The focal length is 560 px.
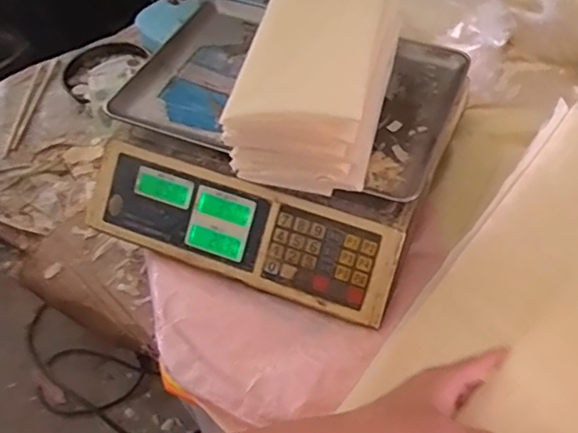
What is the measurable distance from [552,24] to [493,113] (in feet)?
0.497

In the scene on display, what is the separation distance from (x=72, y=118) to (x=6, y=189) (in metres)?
0.148

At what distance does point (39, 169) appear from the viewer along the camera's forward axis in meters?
0.839

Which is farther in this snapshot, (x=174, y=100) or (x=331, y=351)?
(x=174, y=100)

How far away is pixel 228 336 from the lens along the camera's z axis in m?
0.558

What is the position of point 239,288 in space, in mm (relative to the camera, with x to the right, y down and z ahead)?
(-48, 73, 582)

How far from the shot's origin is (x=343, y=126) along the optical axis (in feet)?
1.514

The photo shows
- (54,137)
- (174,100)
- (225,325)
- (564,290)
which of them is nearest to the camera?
(564,290)

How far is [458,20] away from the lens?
0.672 m

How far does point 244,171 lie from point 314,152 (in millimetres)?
82

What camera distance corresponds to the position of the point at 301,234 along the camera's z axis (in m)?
0.559

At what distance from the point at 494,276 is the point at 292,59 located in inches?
10.35

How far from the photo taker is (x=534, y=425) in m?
0.363

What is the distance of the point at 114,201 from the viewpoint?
2.089 feet

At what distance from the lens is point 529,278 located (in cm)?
47.0

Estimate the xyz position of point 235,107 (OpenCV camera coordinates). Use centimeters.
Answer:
(-4.3, -9.1, 48.3)

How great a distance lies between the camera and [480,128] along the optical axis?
27.02 inches

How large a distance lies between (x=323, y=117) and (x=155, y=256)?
0.908 ft

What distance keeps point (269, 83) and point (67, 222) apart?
16.13 inches

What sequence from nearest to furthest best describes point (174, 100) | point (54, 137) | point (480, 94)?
point (174, 100), point (480, 94), point (54, 137)

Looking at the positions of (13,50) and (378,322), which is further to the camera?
(13,50)

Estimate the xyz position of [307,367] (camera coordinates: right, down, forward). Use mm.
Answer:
(19, 142, 528)
